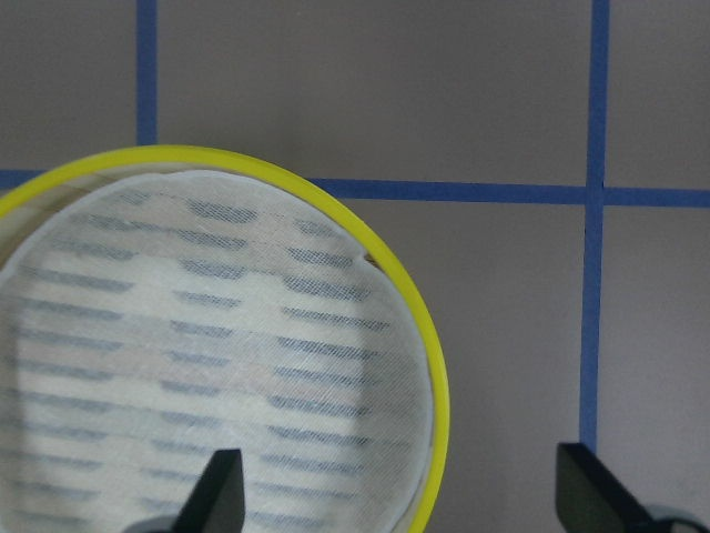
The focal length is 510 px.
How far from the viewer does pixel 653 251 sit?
0.917 ft

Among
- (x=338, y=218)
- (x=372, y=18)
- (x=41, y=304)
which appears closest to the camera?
(x=338, y=218)

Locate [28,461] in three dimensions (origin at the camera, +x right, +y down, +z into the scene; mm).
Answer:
(-156, 93, 238)

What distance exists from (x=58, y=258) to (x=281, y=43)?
14.9 cm

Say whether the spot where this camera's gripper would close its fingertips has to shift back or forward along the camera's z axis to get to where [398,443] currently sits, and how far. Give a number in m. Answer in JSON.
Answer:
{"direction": "forward", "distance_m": 0.088}

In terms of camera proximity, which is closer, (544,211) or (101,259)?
(101,259)

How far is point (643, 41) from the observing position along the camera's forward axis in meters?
0.274

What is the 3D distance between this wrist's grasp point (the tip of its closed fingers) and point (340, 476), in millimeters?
105

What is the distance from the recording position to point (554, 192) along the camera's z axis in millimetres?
274

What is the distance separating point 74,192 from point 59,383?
91mm

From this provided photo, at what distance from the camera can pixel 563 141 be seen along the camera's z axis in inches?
10.77

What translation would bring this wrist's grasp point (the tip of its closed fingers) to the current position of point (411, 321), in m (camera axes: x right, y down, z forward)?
(0.012, -0.034, 0.073)

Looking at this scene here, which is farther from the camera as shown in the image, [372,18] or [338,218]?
[372,18]

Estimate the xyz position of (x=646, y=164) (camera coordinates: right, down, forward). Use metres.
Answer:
(0.154, -0.053, 0.277)

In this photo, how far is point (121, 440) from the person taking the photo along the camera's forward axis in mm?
243

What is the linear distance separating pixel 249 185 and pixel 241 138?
0.147 feet

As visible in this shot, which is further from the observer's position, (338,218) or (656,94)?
(656,94)

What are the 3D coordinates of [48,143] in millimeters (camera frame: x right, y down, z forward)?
(-157, -60, 256)

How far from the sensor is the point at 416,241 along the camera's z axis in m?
0.271

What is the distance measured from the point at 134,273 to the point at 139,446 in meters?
0.083

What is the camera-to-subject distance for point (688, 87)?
27.7 cm

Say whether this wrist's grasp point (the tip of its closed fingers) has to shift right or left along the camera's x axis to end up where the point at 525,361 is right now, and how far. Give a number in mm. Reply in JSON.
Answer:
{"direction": "right", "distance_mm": 77}

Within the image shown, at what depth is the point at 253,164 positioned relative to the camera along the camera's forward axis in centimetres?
21.2

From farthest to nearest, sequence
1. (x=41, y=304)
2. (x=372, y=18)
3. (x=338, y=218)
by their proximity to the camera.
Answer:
1. (x=372, y=18)
2. (x=41, y=304)
3. (x=338, y=218)

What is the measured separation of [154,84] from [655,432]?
1.067ft

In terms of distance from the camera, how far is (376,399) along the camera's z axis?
0.248 metres

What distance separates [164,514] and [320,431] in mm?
84
